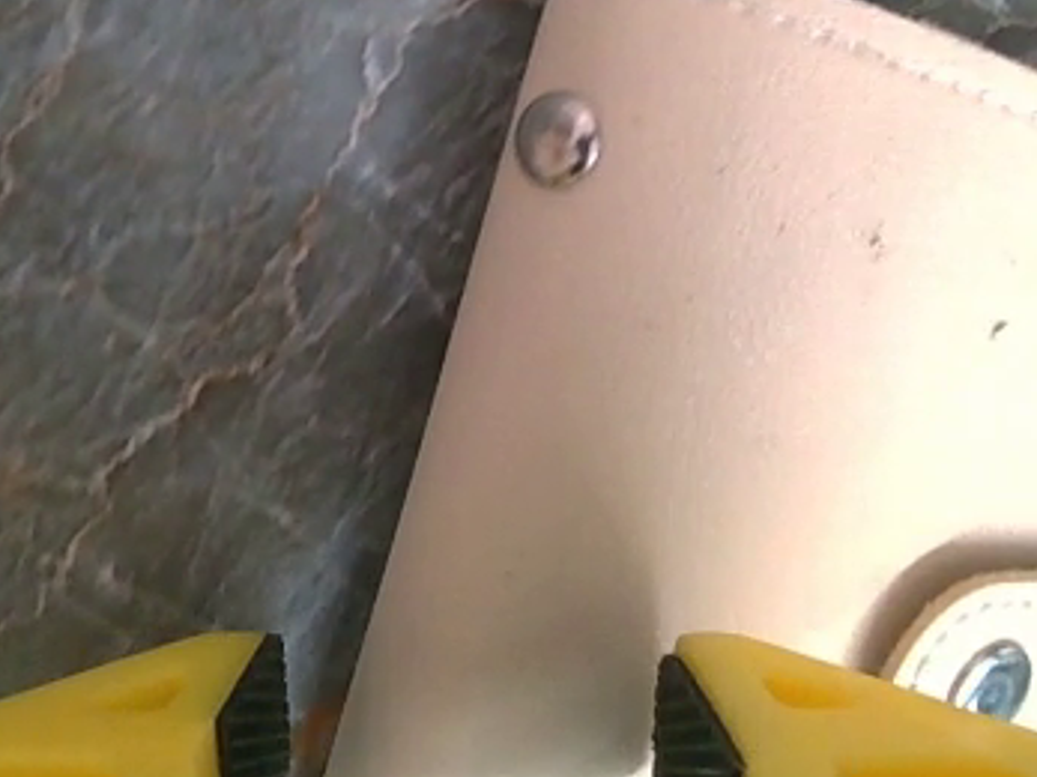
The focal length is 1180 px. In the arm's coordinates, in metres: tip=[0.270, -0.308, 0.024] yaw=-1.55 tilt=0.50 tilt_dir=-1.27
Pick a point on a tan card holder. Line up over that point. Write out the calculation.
Tan card holder: at (838, 375)
Spot straight below the gripper: (469, 686)
Gap right in the image ≈ 0.028 m
Gap up in the image ≈ 0.024 m
Image right, in the arm's axes = (cos(yaw), sin(yaw)) = (cos(-1.55), sin(-1.55)) = (0.021, -1.000)
Image up, in the arm's axes = (-sin(yaw), cos(yaw)) = (1.000, 0.021)
Move = gap right · image right + gap up · image up = 0.028 · (0.021, -1.000) + 0.024 · (1.000, 0.021) = (0.025, -0.027) m
Target = tip + move = (0.270, -0.308) + (0.025, -0.027) = (0.295, -0.335) m
Length of the move = √(0.025² + (-0.027)²) = 0.037 m
Already lined up (within 0.02 m)? 0.037 ≥ 0.02, so no
